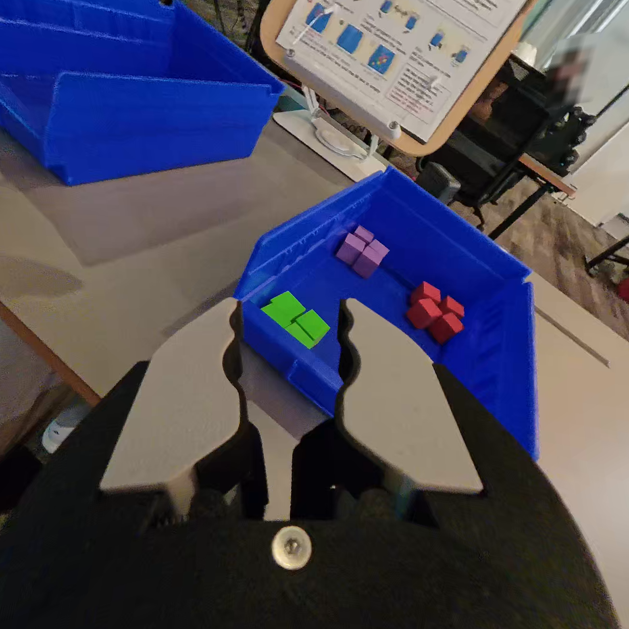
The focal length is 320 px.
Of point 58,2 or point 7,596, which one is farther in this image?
point 58,2

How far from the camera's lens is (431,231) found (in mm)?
425

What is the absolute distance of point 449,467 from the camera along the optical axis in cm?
6.7

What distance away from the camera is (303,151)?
0.586m

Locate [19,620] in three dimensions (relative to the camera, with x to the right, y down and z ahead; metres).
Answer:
(-0.041, 0.043, 0.041)

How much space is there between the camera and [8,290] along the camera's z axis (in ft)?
0.692

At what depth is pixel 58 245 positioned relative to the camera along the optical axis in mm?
250

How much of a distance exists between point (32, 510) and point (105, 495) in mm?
12

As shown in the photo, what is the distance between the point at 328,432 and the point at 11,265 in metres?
0.267

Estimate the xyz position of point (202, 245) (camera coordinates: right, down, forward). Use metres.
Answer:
(-0.116, -0.070, 0.326)

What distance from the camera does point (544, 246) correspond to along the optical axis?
3692mm

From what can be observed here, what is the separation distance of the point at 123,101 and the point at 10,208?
12.9 cm

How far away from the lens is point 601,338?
0.662 m

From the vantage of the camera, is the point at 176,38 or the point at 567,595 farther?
the point at 176,38

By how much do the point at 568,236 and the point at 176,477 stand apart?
5538 mm

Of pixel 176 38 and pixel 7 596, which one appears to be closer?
pixel 7 596

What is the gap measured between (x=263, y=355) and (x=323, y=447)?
0.083 meters

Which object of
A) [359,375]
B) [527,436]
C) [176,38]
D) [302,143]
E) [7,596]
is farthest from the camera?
[302,143]

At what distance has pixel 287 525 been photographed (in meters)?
0.052

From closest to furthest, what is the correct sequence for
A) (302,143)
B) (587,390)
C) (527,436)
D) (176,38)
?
(527,436) → (176,38) → (587,390) → (302,143)

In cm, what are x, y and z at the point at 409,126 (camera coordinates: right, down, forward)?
(14.2, -28.6, 51.8)

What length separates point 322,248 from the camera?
0.363m
